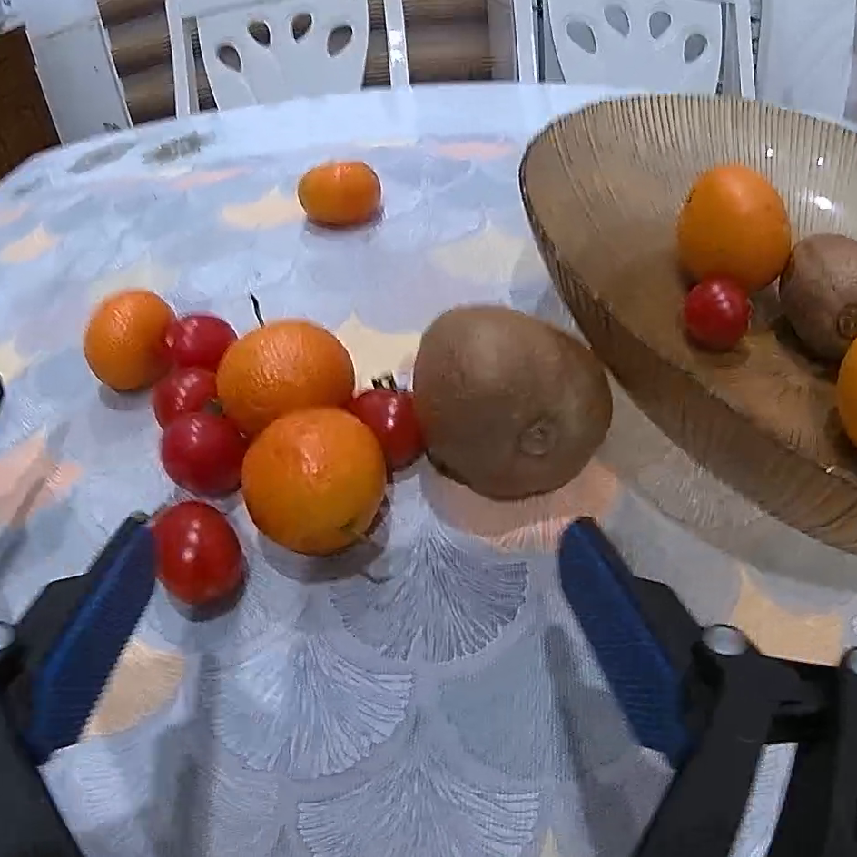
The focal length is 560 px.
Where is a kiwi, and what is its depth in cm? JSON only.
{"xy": [510, 398], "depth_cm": 13.9}
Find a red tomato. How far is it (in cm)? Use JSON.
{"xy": [197, 550], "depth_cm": 14.6}
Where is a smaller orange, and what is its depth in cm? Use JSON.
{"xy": [126, 354], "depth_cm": 20.9}
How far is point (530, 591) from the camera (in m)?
0.143
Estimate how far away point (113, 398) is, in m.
0.227
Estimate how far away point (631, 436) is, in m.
0.176
